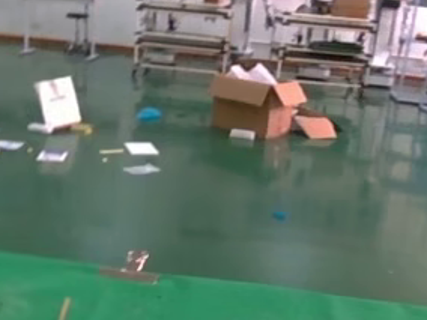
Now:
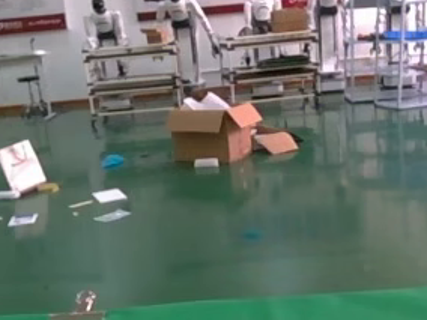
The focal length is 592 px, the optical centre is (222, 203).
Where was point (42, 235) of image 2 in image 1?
[67, 175]
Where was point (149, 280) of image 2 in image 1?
[167, 240]
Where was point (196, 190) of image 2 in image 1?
[226, 159]
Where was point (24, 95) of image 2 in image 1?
[70, 31]
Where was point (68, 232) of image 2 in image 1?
[94, 176]
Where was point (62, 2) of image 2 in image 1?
out of view
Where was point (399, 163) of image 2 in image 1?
out of view
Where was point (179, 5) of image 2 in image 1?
out of view
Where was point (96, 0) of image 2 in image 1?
out of view
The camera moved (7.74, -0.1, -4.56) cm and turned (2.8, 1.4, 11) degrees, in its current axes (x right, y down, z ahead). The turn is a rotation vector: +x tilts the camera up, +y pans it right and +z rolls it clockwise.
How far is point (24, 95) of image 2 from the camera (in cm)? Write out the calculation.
In image 1: (70, 31)
Lens distortion: small
Corrected for the turn = (70, 31) rotated by (-2.8, -1.4, -11) degrees = (29, 94)
Parallax in x = 29 - 24 = 5 px, too small to triangulate
Depth: about 657.5 cm
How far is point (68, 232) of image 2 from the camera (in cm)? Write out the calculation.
In image 1: (94, 176)
Lens distortion: small
Corrected for the turn = (94, 176) rotated by (-2.8, -1.4, -11) degrees = (79, 231)
Parallax in x = 79 - 68 = 11 px
Pixels from centre = 79 - 222 = -143 px
Depth = (focal length * move right - pixels from centre * move ahead) / parallax = (592 * 7.74 - (-143) * (-4.56)) / 11 = (4582.08 - 652.08) / 11 = 3930 / 11 = 357.3 cm
